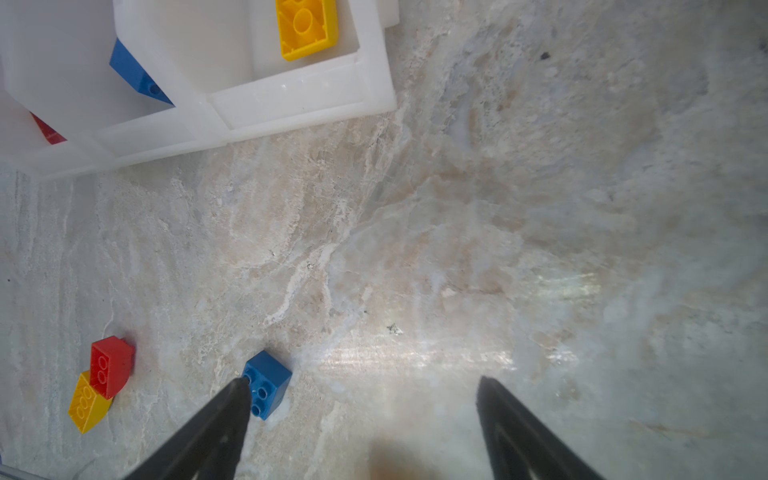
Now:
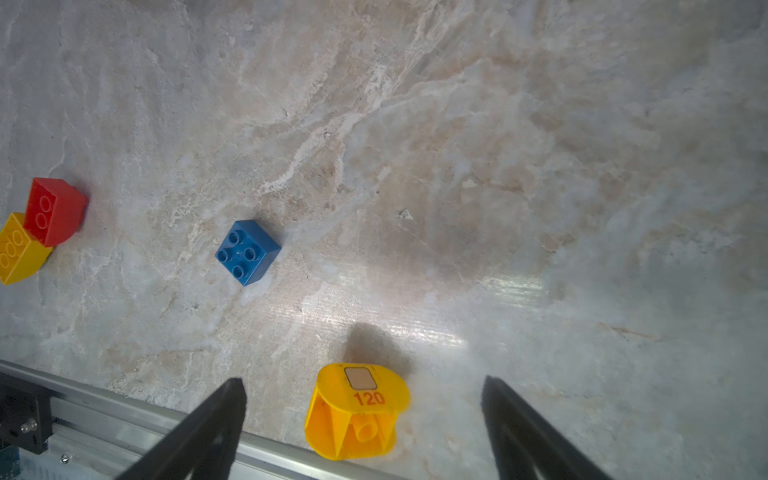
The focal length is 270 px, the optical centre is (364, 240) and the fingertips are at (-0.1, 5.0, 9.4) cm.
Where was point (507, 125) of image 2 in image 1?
[470, 232]
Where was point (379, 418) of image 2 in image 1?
out of view
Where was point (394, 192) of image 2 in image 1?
[380, 309]
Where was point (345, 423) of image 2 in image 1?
out of view
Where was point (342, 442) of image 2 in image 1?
out of view
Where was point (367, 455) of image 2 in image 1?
out of view
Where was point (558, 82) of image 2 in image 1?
[509, 184]
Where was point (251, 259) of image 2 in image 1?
[264, 397]
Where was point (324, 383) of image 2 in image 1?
out of view
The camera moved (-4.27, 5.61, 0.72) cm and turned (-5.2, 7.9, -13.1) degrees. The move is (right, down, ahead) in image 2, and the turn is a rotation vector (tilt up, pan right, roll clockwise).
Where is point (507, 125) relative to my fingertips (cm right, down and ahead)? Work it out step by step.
Match in image 1: (470, 232)
Lens distortion: small
With the camera's turn undone = (470, 232) rotated by (5.2, -7.9, 13.1) degrees = (431, 228)
Shift in y = 228 - 125 = 103 px
Pixels from centre = 228 - 240 = -12 px
Depth = (focal length * move down - pixels from centre * move ahead) / shift = (270 * 5.61 - (-12) * 0.72) / 103 = (1514.7 - (-8.64)) / 103 = 1523.34 / 103 = 14.8 cm
Right of the camera: about 7.9 cm
Down from the camera: about -6.0 cm
From the fingertips = (right, down, depth) - fingertips = (7.9, -6.0, 14.8) - (-0.1, 5.0, 9.4) = (8.0, -11.0, 5.4) cm
Between the fingers? no
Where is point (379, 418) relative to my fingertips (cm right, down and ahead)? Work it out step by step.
Match in image 1: out of view, so can't triangulate
Estimated depth: about 17.0 cm
Right of the camera: about 0.9 cm
Down from the camera: about 10.6 cm
From the fingertips = (right, down, depth) - fingertips = (0.9, 10.6, 17.0) - (-0.1, 5.0, 9.4) = (1.0, 5.6, 7.6) cm
Between the fingers? no
